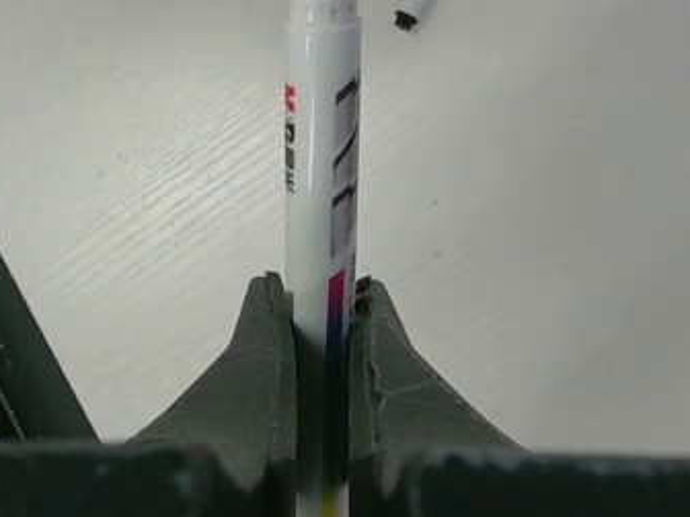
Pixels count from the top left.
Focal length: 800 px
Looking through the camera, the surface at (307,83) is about 9.9 centimeters away.
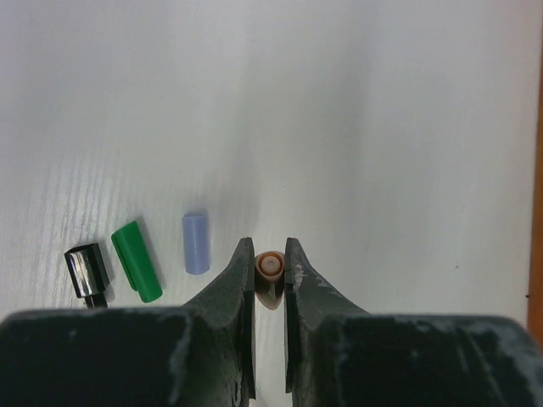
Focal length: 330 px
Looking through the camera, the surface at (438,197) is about 21.6 centimeters away.
